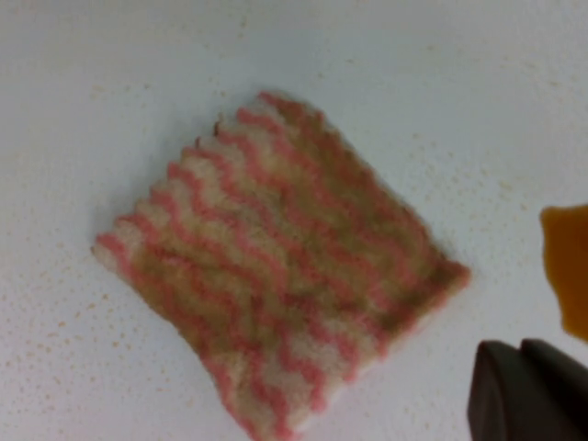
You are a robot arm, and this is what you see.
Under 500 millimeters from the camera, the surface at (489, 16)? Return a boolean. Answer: true
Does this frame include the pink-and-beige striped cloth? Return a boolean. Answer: true
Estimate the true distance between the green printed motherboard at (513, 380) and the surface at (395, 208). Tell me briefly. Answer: This photo doesn't show any green printed motherboard.
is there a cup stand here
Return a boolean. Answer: false
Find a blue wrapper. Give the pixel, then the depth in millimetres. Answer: I don't see the blue wrapper anywhere in the frame.
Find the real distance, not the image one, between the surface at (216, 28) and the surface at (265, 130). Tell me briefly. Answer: Estimated: 61 millimeters.
